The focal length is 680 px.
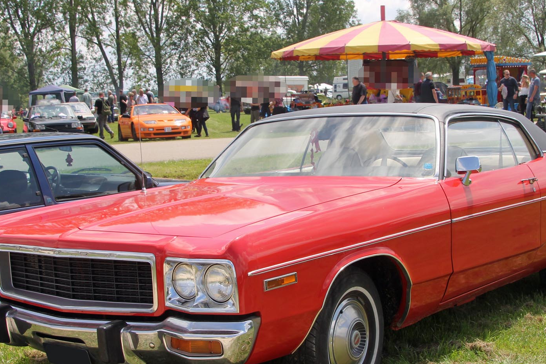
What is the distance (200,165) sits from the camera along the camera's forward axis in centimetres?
1426

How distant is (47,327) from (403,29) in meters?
11.2

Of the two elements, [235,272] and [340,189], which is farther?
[340,189]

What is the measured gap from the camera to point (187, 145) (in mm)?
20511

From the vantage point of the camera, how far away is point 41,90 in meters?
41.4

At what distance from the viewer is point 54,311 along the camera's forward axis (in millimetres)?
3177

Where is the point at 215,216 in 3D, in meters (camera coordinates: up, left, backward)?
(-0.16, 0.27, -3.21)

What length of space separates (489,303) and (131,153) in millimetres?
14484

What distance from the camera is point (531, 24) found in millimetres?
54325

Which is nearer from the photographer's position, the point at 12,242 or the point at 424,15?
the point at 12,242

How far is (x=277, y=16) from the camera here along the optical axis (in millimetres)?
69673

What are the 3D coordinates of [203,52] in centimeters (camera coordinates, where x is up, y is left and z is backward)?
(1098, 584, -5854)

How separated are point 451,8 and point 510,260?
5489 cm

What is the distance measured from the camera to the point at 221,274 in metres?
2.73

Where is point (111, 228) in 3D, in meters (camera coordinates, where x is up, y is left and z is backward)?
(-0.22, 0.74, -3.14)

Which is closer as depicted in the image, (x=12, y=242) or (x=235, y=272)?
(x=235, y=272)

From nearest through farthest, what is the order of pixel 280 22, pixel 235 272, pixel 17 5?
pixel 235 272
pixel 17 5
pixel 280 22

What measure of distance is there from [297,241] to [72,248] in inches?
39.3

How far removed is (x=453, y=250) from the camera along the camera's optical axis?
12.5 feet

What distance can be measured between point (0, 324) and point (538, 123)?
16.7 meters

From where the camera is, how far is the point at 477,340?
409 centimetres

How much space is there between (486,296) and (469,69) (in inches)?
2115

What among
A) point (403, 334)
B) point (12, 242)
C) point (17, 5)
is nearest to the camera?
point (12, 242)
